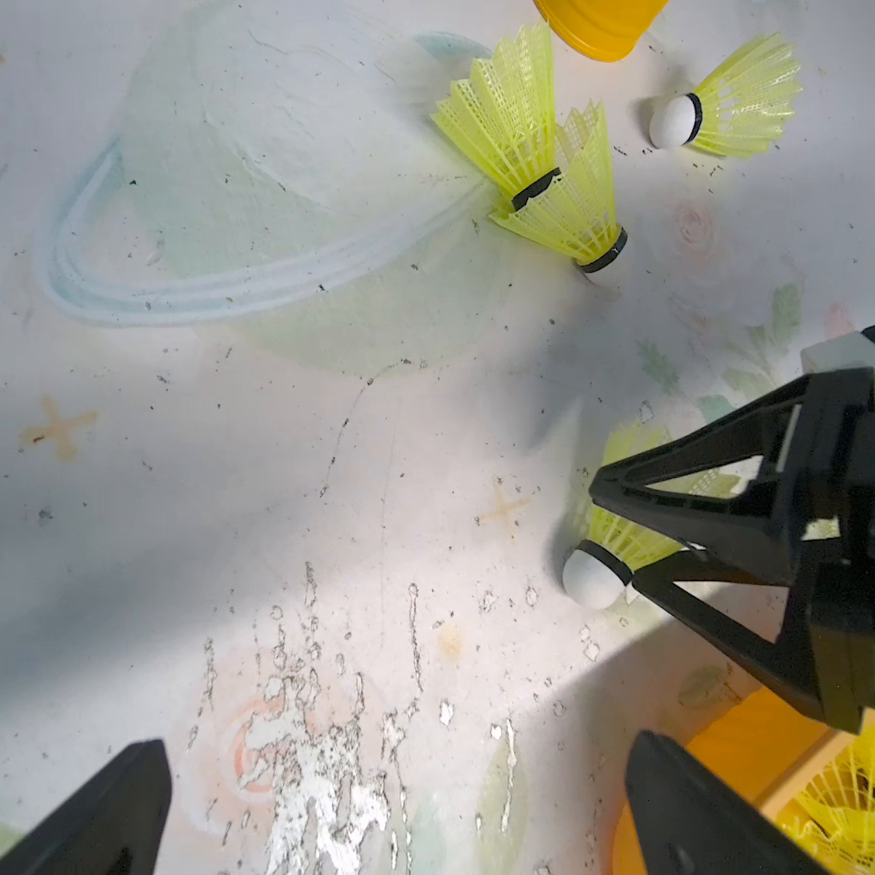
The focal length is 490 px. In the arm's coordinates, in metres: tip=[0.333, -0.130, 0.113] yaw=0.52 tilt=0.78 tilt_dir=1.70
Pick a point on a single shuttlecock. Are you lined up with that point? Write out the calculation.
Single shuttlecock: at (721, 107)
Where the gripper would land if lowered straight down: (302, 672)
Error right in the picture ≈ 0.242 m
Error up in the picture ≈ 0.303 m
Picture right, in the arm's axes = (cos(yaw), sin(yaw)) = (cos(0.52), sin(0.52)) = (0.868, 0.497)
Picture up, in the arm's axes = (-sin(yaw), cos(yaw)) = (-0.497, 0.868)
Move = error right · picture right + error up · picture up = 0.242 · (0.868, 0.497) + 0.303 · (-0.497, 0.868) = (0.059, 0.383) m
Goal = tip + move = (0.333, -0.130) + (0.059, 0.383) = (0.392, 0.253) m
Distance to move = √(0.059² + 0.383²) = 0.388 m
Lined up (within 0.02 m)? 0.388 ≥ 0.02, so no
